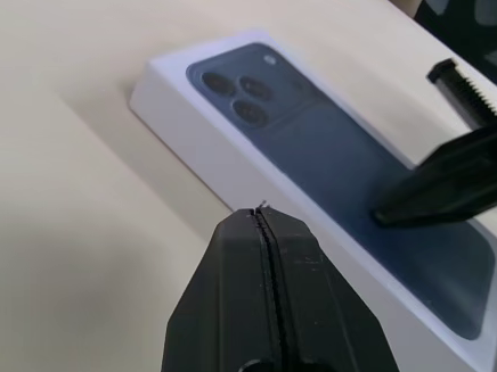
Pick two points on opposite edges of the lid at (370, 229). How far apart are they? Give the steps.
True span ~ 16.7 cm
Opposite edges: (185, 50), (496, 351)
Apparent span = sqrt((496 - 185)**2 + (351 - 50)**2) = 433 px
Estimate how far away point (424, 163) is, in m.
0.187
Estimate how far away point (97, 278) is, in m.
0.130
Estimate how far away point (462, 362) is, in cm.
15.1
